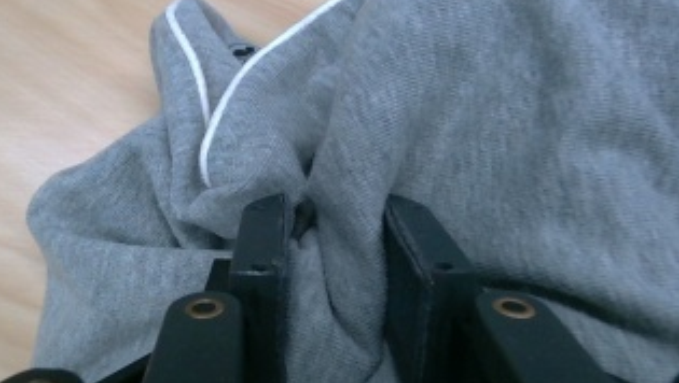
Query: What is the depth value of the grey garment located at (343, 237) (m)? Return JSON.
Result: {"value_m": 0.095}
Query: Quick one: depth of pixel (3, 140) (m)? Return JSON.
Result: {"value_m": 0.153}
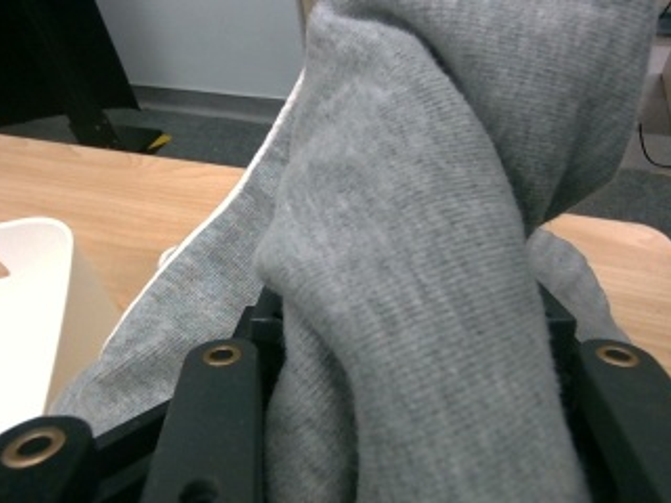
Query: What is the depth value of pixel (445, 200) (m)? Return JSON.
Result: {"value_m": 0.062}
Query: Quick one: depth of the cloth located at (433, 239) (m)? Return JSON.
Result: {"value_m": 0.060}
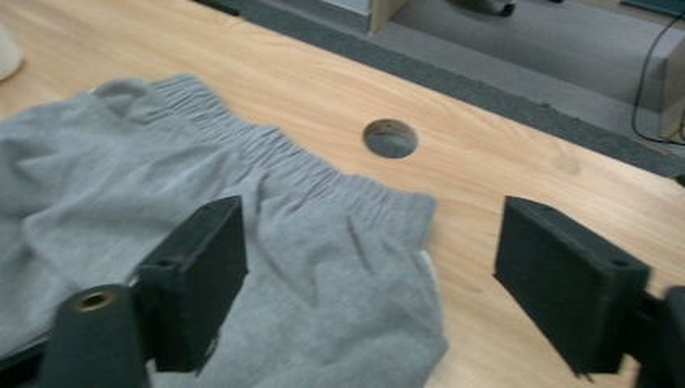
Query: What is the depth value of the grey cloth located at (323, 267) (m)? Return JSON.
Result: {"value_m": 0.213}
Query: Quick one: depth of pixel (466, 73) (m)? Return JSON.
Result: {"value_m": 1.360}
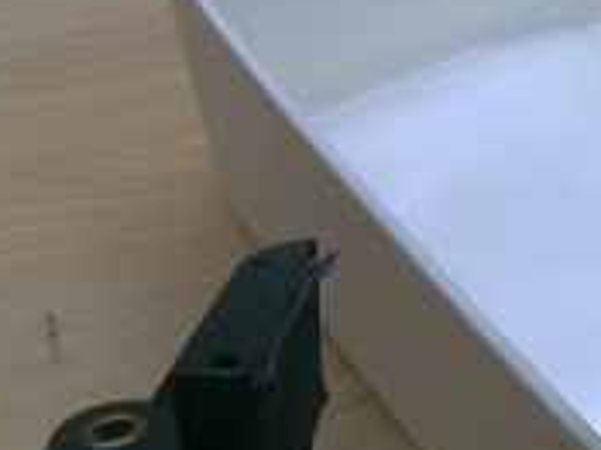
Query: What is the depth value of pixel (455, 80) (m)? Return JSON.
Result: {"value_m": 0.271}
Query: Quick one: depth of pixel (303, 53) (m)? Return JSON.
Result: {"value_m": 0.248}
